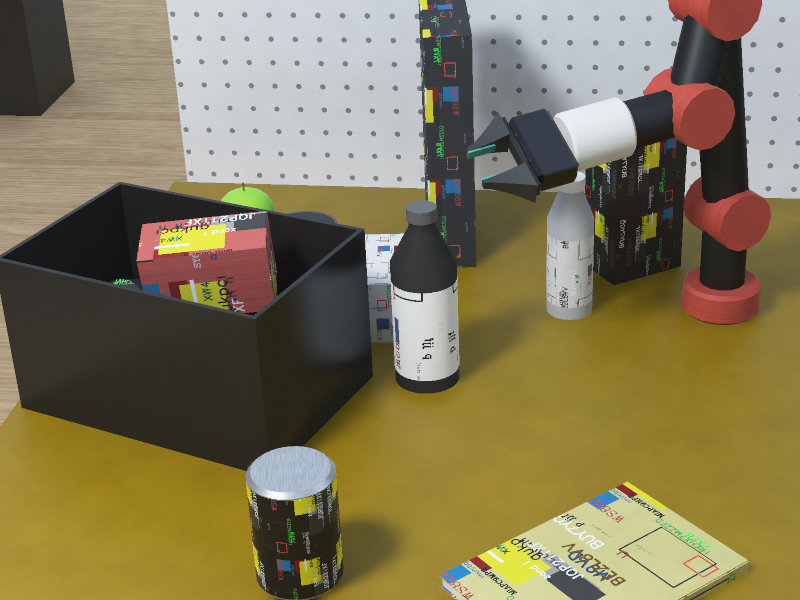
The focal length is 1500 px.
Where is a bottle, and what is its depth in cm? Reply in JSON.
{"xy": [424, 305], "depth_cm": 147.5}
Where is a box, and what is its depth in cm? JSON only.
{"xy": [211, 261], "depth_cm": 141.9}
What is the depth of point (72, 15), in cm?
536.2
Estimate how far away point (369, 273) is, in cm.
160.6
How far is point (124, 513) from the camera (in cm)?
136.3
